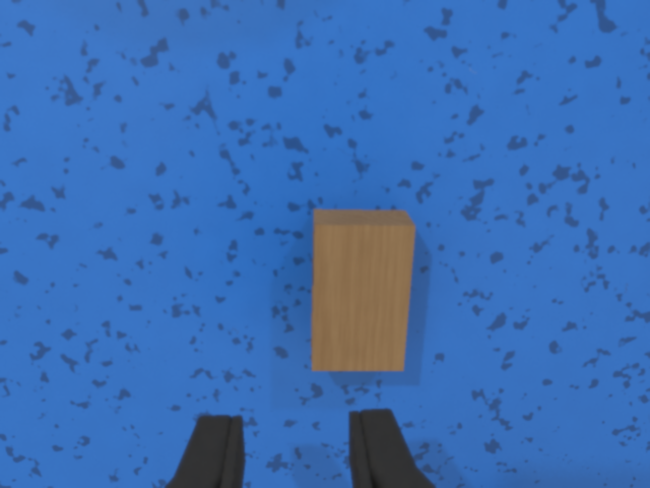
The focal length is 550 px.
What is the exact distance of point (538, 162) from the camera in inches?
5.64

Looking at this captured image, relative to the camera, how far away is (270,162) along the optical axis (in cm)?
14.0

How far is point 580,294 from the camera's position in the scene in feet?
0.513

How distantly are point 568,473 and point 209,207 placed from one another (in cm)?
14.0

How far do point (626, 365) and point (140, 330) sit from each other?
14.2cm

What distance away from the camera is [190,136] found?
137 mm

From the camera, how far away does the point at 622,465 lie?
17.7 cm

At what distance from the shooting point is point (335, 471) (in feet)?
0.569

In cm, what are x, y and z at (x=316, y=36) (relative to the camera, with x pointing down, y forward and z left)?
(-4.9, 13.1, 0.2)

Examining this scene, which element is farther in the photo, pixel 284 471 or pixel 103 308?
pixel 284 471

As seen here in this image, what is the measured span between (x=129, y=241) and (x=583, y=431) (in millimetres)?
147

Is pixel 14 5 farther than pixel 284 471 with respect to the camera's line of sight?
No

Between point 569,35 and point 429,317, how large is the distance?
8.0 cm

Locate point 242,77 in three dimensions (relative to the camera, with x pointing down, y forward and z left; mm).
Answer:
(-40, 133, 20)

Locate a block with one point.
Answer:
(361, 289)

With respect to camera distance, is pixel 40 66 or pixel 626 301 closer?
pixel 40 66

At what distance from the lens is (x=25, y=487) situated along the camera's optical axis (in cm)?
17.1

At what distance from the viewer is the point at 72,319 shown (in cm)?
15.2
